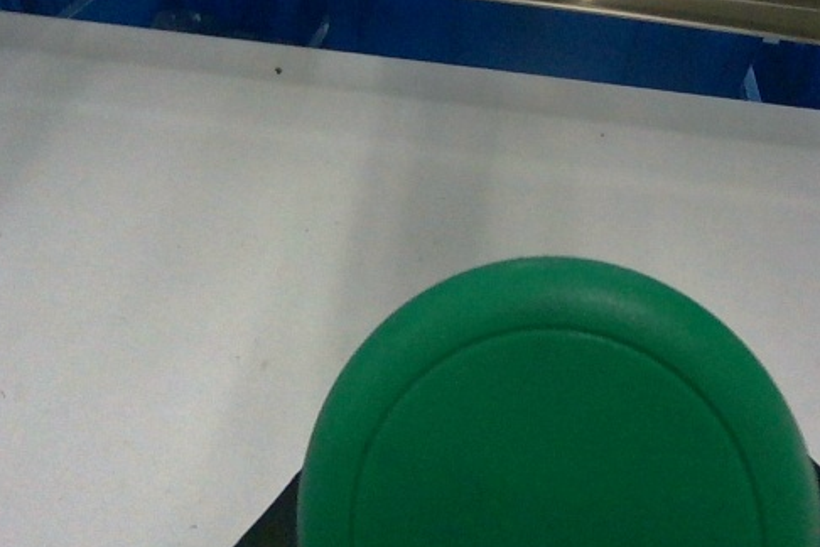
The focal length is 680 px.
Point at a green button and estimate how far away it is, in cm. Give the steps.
Position in the image: (561, 438)
Edge pixels: (316, 424), (797, 424)
Apparent size = 797 - 316 = 481 px
True size ≈ 4.8 cm
Distance from the camera = focal length · true size / apparent size = 680 · 4.8 / 481 = 6.8 cm
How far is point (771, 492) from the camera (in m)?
0.062
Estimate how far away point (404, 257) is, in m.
0.347
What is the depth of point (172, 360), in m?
0.303
